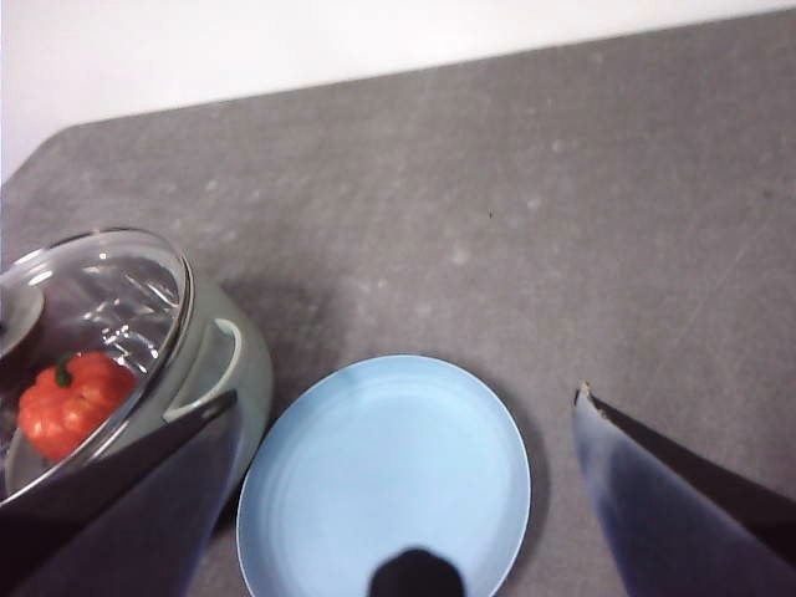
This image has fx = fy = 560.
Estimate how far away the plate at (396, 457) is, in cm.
39.5
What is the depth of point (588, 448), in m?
0.120
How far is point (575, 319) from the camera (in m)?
0.433
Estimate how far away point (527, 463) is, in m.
0.350
